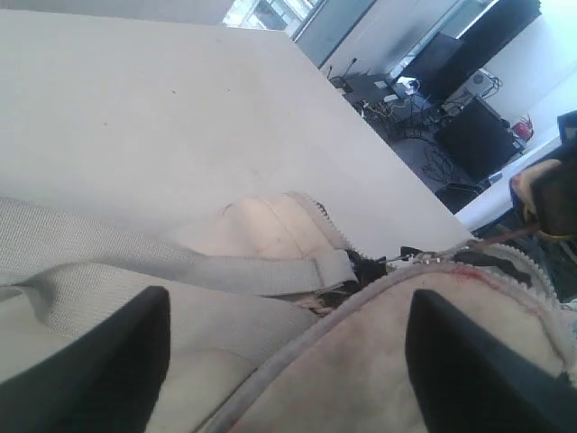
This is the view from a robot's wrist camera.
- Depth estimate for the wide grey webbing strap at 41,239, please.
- 238 mm
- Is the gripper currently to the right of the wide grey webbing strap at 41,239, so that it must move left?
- yes
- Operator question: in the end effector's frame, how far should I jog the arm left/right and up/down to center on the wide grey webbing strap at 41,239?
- 133 mm to the left, 33 mm down
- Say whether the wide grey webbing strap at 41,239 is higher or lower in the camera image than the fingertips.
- higher
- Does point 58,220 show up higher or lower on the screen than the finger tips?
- higher
